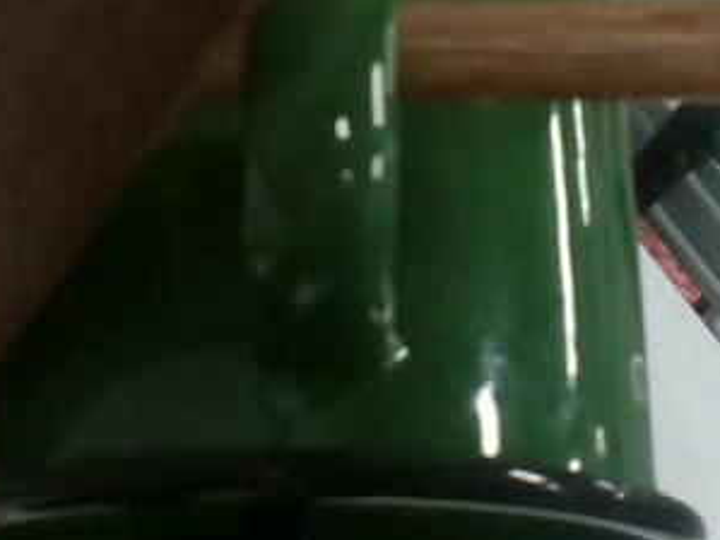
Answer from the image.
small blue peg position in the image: Not found
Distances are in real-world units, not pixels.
range the spot at pixel (268,386) to the spot at pixel (294,447): 6 millimeters
